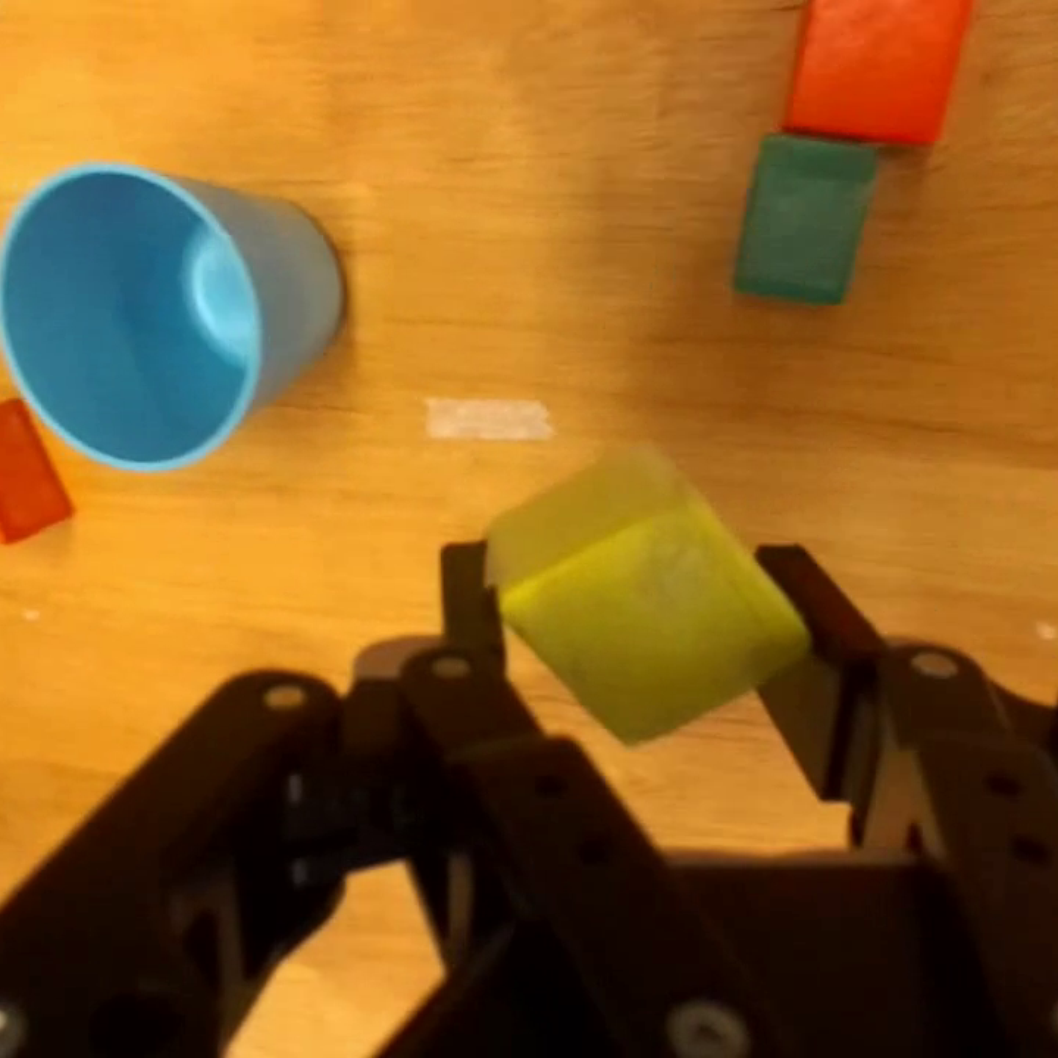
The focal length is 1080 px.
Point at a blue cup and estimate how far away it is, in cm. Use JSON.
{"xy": [147, 318], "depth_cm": 33.2}
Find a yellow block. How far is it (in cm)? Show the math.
Position in the image: (660, 614)
Edge pixels: (552, 669), (725, 528)
Size in the image = sqrt((725 - 552)^2 + (669 - 528)^2) = 223 px
Real size ≈ 3.0 cm
Depth = focal length * real size / size in the image = 1080 * 3.0 / 223 = 14.5 cm
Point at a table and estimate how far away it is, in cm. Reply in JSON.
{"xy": [163, 660], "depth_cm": 42.0}
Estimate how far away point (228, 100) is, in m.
0.343
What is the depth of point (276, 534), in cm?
38.7
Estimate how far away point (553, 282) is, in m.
0.329
